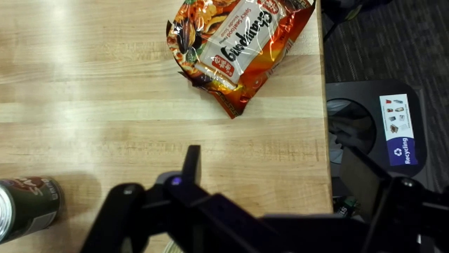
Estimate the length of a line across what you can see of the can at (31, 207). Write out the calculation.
Physical size ≈ 6.1 cm
Edges: (31, 176), (31, 233)
Size in the image = 233 − 176 = 57 px
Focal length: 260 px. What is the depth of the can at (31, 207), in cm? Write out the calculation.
Distance = focal length × physical size ÷ size in the image = 260 × 6.1 ÷ 57 = 27.8 cm
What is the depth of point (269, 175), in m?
0.31
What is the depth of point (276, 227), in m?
0.08
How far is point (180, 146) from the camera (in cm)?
32.1
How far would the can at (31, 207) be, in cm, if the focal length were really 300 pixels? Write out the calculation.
Distance = focal length × physical size ÷ size in the image = 300 × 6.1 ÷ 57 = 32.1 cm
